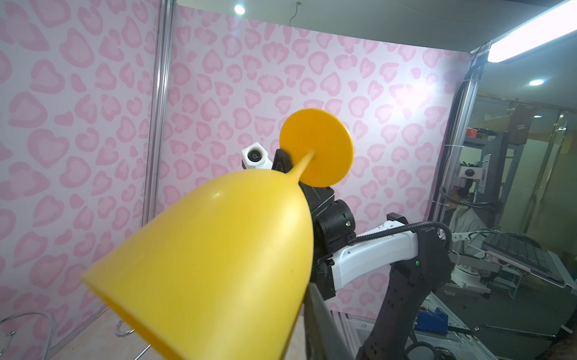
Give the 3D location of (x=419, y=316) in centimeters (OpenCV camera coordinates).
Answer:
(52.4, 48.1, 75.7)

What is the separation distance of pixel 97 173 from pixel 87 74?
0.767 ft

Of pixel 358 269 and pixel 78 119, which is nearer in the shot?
pixel 358 269

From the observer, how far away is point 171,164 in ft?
2.487

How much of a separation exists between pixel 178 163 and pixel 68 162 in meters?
0.306

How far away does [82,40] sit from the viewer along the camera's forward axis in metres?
0.468

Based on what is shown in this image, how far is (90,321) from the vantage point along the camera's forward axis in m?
0.572

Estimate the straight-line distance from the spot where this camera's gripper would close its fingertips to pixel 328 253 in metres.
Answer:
0.253

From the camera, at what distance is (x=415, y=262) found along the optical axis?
0.370 meters

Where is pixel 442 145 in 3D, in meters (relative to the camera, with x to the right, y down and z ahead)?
(0.561, -0.112, 0.697)

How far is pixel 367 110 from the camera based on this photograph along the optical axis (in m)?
0.712

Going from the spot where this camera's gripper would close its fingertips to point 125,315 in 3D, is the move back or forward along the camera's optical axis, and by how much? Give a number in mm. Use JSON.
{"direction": "back", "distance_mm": 39}

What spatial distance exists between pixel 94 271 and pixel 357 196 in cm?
76.3

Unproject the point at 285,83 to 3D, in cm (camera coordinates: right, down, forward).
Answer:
(1.7, -32.1, 71.7)

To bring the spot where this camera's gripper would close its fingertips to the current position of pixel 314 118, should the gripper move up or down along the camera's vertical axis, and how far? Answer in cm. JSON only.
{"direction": "up", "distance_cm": 10.5}

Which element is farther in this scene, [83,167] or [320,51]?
[320,51]

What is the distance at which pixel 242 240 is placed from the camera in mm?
71

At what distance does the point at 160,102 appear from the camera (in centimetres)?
70.9

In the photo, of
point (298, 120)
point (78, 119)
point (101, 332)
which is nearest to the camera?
point (298, 120)

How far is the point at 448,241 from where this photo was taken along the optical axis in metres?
0.354

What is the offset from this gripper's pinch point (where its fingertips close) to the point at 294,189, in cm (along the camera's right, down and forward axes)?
(0.8, -4.6, 1.2)

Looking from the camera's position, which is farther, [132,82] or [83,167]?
[132,82]

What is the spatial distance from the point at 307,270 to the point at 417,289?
1.296ft

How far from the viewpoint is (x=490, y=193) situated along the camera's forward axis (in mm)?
571

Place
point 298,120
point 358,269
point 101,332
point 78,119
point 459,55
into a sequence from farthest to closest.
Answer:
point 459,55 → point 101,332 → point 78,119 → point 358,269 → point 298,120

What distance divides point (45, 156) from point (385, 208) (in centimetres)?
95.2

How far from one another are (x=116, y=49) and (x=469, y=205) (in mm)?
1098
